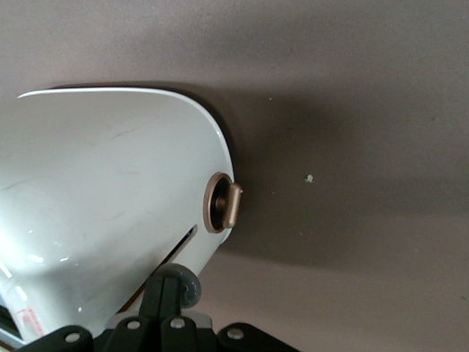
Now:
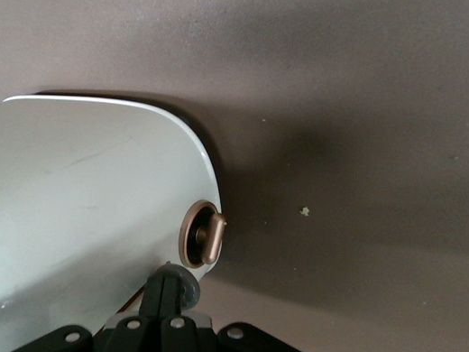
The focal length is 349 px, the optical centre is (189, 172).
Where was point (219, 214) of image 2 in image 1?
[235, 184]
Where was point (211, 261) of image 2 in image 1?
[230, 225]
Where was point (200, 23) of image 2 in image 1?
[212, 15]
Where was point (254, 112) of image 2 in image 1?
[262, 92]
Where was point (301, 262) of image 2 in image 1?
[307, 226]
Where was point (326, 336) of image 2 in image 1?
[331, 293]
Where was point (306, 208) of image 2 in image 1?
[310, 176]
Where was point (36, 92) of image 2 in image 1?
[51, 87]
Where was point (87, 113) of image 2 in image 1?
[110, 100]
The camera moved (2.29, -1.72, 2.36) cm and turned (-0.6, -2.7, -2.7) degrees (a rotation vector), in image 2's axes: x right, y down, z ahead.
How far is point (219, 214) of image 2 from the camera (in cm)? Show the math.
Same point in image 1: (235, 184)
Lens distortion: small
With the camera's turn undone = (235, 184) rotated by (0.6, 2.7, 2.7) degrees = (251, 183)
Shift in x = 251 - 219 = 32 px
Pixels from centre = 251 - 189 = 62 px
Depth = (focal length * move right - pixels from centre * move ahead) / shift = (349 * 2.29 - 62 * 2.36) / 32 = (799.21 - 146.32) / 32 = 652.89 / 32 = 20.4 cm
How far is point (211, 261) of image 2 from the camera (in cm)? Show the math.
Same point in image 1: (230, 225)
Lens distortion: small
With the camera's turn undone = (230, 225) rotated by (0.6, 2.7, 2.7) degrees = (244, 224)
Shift in y = 224 - 261 = -37 px
Pixels from centre = 224 - 172 = 52 px
Depth = (focal length * move down - pixels from centre * move ahead) / shift = (349 * (-1.72) - 52 * 2.36) / (-37) = (-600.28 - 122.72) / (-37) = -723 / (-37) = 19.5 cm
